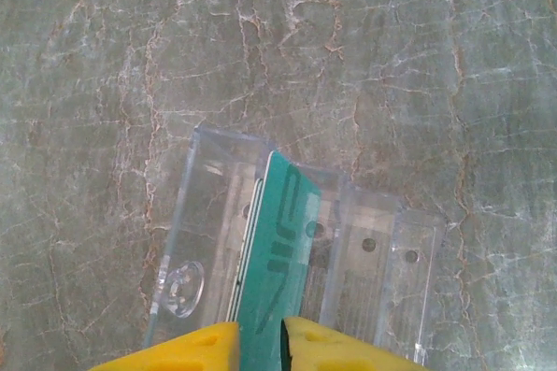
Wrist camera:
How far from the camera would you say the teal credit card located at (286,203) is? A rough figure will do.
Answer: 123 mm.
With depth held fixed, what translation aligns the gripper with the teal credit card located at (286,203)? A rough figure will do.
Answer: Right 9 mm / up 18 mm.
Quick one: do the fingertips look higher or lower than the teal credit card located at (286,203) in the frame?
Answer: Lower.
